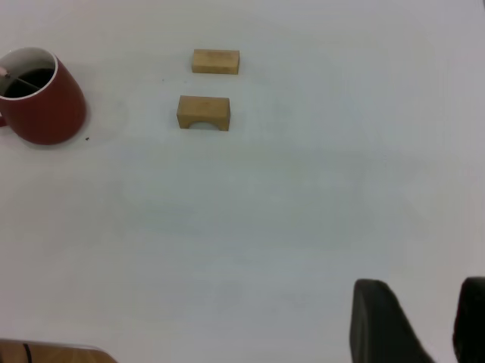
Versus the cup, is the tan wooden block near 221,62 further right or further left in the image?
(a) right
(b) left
a

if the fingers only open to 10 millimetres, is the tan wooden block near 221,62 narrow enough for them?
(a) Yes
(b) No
b

